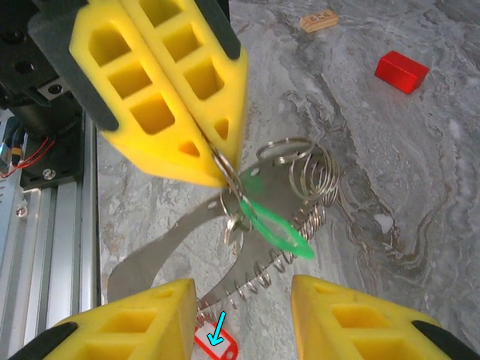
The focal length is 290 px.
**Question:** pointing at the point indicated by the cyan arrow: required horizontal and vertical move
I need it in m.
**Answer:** left: 0.024, down: 0.161

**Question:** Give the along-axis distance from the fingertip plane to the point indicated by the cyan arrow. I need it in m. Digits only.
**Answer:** 0.096

